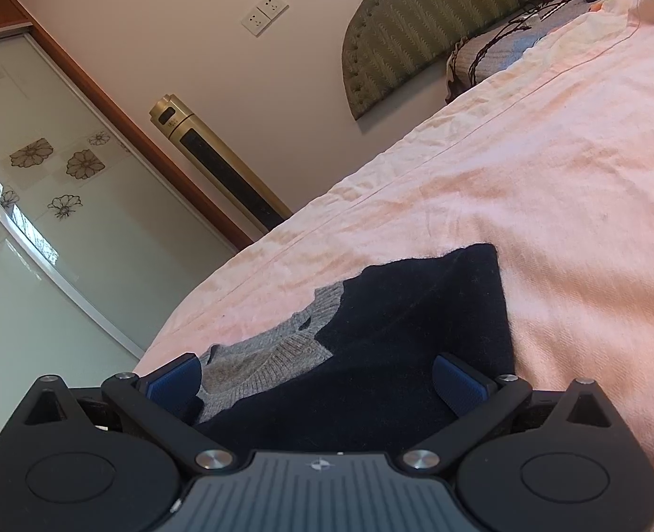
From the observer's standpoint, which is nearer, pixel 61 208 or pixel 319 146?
pixel 61 208

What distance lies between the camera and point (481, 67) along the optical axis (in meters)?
0.639

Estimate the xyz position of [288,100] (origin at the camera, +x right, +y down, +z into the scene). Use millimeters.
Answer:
(-135, -596, 1168)

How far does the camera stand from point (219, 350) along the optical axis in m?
0.347

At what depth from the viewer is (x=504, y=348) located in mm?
108

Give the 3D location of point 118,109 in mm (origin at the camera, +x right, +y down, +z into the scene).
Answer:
(-931, -713, 1269)

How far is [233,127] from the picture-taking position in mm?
1256

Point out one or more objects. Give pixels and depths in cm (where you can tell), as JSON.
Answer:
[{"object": "glass wardrobe door", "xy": [16, 240]}, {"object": "navy sleeve", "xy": [418, 335], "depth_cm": 13.0}]

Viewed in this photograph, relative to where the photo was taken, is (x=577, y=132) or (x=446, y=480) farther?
(x=577, y=132)

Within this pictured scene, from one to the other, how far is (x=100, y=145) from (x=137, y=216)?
0.384 m

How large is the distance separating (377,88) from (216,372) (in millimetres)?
1071

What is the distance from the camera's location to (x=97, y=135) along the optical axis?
3.917 feet

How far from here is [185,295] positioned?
3.958 feet

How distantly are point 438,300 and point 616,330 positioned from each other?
71 mm

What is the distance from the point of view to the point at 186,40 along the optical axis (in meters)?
1.084

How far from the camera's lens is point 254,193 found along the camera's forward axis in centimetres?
118.0

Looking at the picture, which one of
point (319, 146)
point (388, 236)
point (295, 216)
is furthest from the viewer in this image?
point (319, 146)

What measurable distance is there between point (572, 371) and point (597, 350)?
0.011 metres
